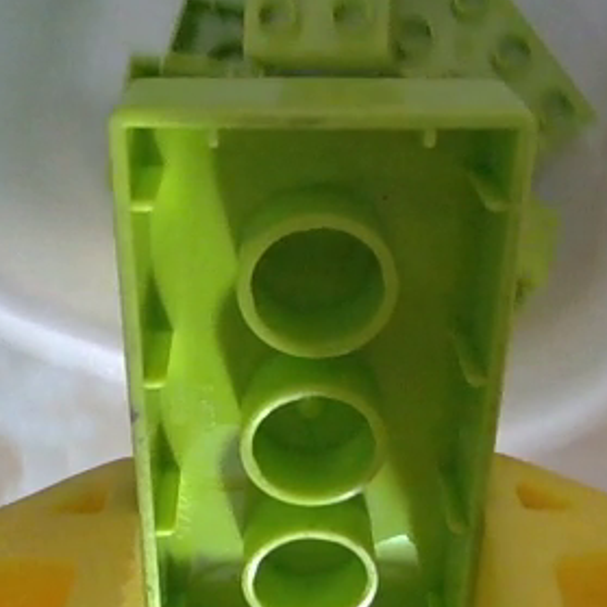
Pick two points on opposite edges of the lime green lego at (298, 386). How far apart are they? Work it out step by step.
True span ≈ 3.2 cm
Opposite edges: (129, 386), (499, 386)
Span in pixels = 499 − 129 = 370 px
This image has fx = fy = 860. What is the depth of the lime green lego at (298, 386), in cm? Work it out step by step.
Distance = focal length × true span / span in pixels = 860 × 3.2 / 370 = 7.4 cm
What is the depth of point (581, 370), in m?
0.153
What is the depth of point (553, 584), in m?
0.067
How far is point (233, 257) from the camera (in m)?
0.076
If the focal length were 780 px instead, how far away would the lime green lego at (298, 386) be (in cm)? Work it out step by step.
Distance = focal length × true span / span in pixels = 780 × 3.2 / 370 = 6.7 cm
